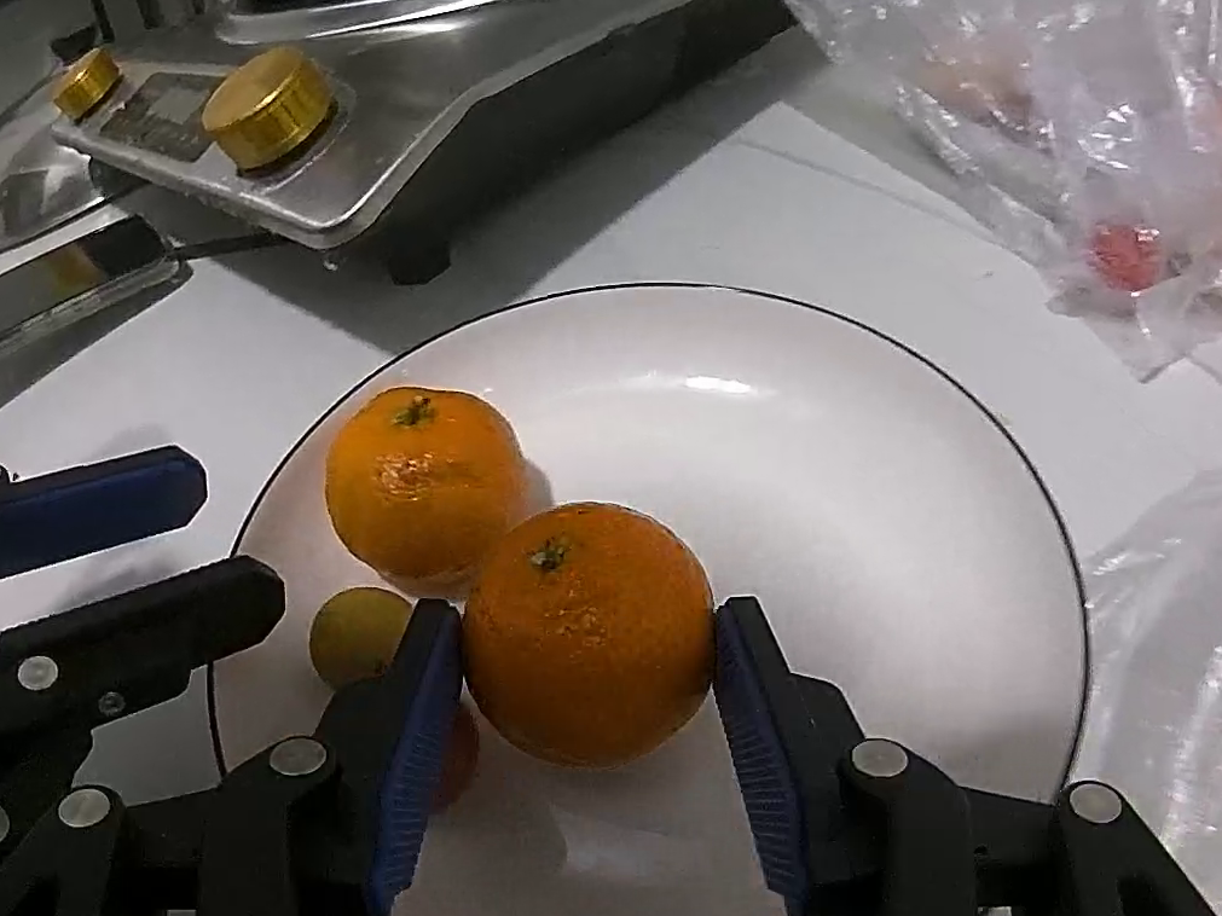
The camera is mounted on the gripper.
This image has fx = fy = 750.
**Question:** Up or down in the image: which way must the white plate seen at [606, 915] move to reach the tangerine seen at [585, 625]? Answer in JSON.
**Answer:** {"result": "up"}

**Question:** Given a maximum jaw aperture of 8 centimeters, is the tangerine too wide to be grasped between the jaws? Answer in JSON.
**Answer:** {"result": false}

